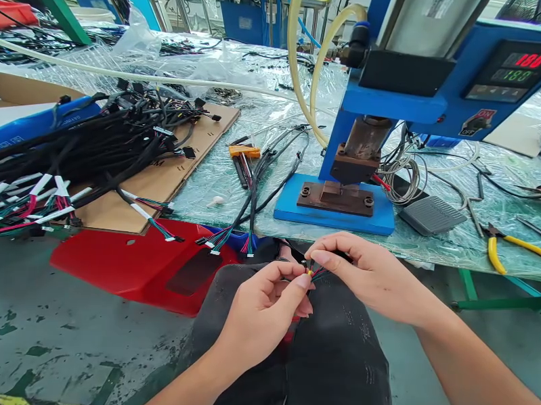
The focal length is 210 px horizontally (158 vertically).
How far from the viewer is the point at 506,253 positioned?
0.970ft

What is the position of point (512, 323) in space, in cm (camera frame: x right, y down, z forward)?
(117.7, 78.3, 80.4)

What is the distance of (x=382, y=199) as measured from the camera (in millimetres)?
354

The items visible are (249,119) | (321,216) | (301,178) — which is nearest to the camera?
(321,216)

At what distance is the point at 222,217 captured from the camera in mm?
369

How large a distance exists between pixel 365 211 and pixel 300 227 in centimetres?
11.4

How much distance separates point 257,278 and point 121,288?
560 millimetres

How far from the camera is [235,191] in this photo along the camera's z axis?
41.5 centimetres

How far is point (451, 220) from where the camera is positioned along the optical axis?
1.047ft

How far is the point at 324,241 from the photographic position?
21.6 cm

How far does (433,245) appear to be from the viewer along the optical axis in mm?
312

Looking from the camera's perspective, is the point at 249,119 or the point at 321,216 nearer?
the point at 321,216

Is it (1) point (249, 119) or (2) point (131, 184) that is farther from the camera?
(1) point (249, 119)

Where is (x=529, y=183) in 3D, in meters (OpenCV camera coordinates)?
(0.607, -0.063, 0.418)

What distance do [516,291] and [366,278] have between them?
5.096ft

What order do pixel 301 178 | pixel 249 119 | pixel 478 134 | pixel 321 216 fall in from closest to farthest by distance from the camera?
pixel 478 134
pixel 321 216
pixel 301 178
pixel 249 119

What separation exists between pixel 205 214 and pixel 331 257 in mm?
244

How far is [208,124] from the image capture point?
23.03 inches

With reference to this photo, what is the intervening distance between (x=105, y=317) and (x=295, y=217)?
1.17 metres

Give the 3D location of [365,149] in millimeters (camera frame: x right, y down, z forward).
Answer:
(108, -80, 234)

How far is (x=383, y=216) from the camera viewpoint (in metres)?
0.34

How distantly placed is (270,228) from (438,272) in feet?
4.01
